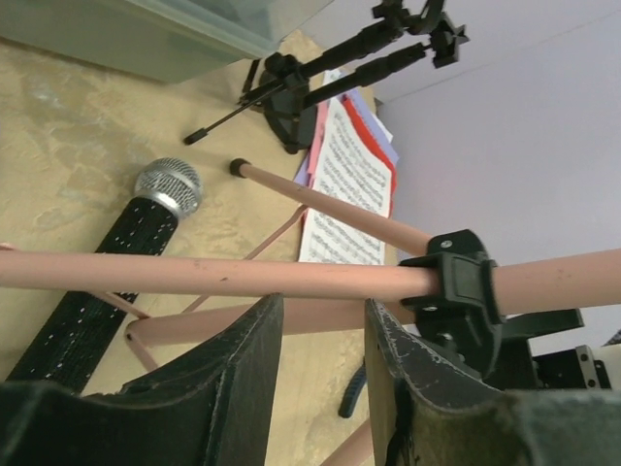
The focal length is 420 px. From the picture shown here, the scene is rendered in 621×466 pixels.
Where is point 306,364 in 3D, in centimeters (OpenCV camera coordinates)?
(-0.4, 15.2, 48.5)

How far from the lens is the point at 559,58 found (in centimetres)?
68.2

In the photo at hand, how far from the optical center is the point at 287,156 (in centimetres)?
53.6

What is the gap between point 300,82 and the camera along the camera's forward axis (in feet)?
1.368

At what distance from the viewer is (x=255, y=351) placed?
0.341ft

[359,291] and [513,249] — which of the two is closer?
[359,291]

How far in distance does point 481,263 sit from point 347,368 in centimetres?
43.3

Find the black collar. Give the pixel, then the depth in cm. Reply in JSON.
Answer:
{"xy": [456, 282], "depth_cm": 14.5}

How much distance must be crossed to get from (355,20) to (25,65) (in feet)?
1.516

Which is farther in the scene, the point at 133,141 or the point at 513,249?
the point at 513,249

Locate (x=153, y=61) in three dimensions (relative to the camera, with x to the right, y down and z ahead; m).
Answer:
(-0.124, -0.136, 0.343)

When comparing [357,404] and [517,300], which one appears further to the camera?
[357,404]

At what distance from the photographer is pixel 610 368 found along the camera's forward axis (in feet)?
1.023

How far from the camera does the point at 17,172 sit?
28.7 centimetres

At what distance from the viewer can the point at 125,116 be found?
359 millimetres

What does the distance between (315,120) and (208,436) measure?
539mm

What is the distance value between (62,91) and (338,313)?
0.281 meters

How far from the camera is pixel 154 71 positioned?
363mm
